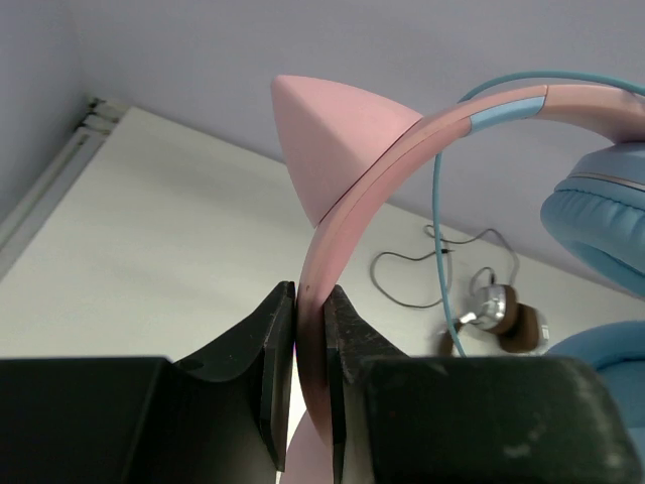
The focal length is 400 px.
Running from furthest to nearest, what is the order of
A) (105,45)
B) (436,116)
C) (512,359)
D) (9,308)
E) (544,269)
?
(544,269) > (105,45) > (9,308) > (436,116) > (512,359)

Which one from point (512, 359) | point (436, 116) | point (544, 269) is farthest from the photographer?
point (544, 269)

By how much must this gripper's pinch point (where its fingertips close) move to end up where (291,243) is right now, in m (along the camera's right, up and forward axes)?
(-0.045, 0.023, 0.448)

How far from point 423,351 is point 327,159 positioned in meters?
0.51

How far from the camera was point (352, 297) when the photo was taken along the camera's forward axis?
0.58 meters

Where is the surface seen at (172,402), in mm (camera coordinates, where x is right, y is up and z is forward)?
(-15, -16, 40)

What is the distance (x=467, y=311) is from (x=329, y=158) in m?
0.58

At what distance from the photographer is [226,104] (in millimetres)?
598

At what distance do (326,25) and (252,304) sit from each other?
0.36 m

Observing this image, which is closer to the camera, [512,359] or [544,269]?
[512,359]

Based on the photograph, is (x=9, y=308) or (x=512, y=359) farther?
(x=9, y=308)

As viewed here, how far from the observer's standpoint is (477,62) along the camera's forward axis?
481 mm

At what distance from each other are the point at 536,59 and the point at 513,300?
1.083ft

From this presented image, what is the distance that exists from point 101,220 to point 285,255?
252mm

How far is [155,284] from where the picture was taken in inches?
19.72

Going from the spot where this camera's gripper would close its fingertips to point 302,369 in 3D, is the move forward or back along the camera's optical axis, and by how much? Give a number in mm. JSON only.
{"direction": "back", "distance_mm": 25}

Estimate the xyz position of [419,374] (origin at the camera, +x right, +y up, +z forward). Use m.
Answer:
(0.008, -0.011, 0.033)

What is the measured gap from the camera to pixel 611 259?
0.433 feet

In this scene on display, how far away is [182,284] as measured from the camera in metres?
0.51

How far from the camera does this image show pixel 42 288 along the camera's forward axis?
0.46 m

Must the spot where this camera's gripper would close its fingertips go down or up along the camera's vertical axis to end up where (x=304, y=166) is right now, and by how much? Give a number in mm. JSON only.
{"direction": "up", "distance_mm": 42}

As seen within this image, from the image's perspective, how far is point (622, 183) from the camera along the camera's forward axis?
0.394 ft

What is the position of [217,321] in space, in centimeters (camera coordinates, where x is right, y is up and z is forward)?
(-13.8, -9.4, 50.3)

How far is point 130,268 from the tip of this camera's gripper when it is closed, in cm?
42.7

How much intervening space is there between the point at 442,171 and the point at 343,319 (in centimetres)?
57.5

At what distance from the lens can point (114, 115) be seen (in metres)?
0.62

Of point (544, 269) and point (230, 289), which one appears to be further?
point (544, 269)
